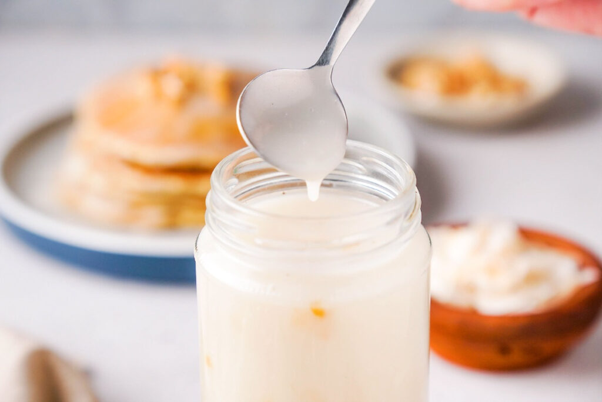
the white ceramic plate at <502, 57> depth:
759 mm
pixel <487, 277> vs the spoon bowl at <294, 120> nearer:
the spoon bowl at <294, 120>
foreground pick, pixel <559, 165> vs the glass jar rim at <350, 145>:
the glass jar rim at <350, 145>
pixel <562, 221> vs pixel <502, 1> nearer:
pixel <502, 1>
the glass jar rim at <350, 145> to the white ceramic plate at <502, 57> straight line:
409 mm
